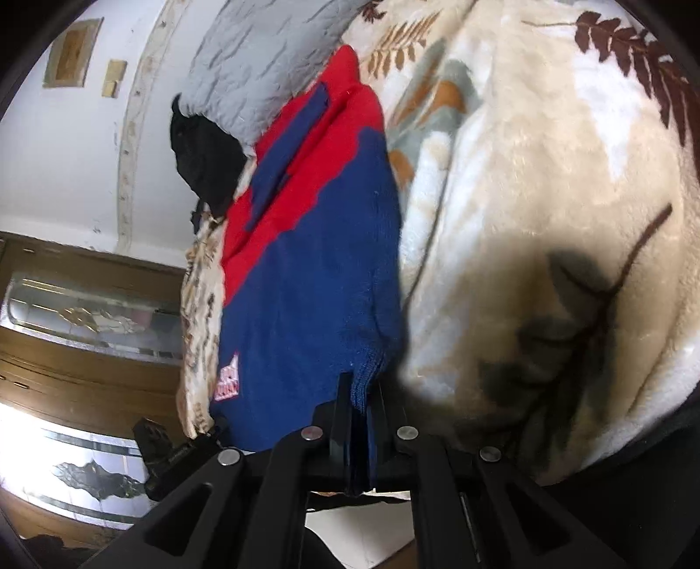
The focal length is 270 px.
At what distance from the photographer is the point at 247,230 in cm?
36.9

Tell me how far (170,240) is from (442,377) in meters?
1.640

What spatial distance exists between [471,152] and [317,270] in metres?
0.121

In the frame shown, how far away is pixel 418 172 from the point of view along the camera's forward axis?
11.0cm

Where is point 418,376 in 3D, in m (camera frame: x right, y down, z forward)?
(0.028, 0.030, 0.112)

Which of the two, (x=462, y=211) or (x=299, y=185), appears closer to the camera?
(x=462, y=211)

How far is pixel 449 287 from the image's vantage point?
0.102 m

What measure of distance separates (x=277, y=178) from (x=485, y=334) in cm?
32.3

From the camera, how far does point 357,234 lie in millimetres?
148

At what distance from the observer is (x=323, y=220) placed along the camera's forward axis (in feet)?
0.613

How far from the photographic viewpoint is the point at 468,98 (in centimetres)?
9.6

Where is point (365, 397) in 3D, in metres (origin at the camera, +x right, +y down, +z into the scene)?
(0.004, 0.036, 0.104)

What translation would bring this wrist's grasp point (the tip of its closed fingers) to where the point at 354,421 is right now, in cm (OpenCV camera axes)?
(-0.1, 0.6, -3.4)

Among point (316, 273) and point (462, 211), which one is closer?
point (462, 211)

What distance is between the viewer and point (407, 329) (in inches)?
4.71

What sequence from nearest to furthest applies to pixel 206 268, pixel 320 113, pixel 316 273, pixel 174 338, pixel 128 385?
1. pixel 316 273
2. pixel 320 113
3. pixel 206 268
4. pixel 128 385
5. pixel 174 338

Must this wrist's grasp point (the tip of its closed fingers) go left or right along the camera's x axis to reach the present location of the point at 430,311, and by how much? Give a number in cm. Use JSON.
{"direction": "right", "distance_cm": 3.1}

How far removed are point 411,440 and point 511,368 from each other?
41 mm

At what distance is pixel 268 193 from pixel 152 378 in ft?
4.248

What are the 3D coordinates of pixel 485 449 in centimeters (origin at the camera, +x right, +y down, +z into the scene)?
(4.0, 4.4, 6.8)

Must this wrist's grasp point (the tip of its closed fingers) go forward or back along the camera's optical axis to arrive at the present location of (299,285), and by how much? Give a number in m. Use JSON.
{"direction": "forward", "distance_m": 0.067}

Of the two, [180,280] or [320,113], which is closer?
[320,113]

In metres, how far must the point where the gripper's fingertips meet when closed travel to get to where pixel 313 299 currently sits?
0.068

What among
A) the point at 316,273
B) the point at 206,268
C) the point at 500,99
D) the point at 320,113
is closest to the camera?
the point at 500,99

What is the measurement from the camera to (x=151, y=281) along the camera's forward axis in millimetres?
1220

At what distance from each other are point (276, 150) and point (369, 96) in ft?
0.617

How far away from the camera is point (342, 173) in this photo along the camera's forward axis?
0.588 feet
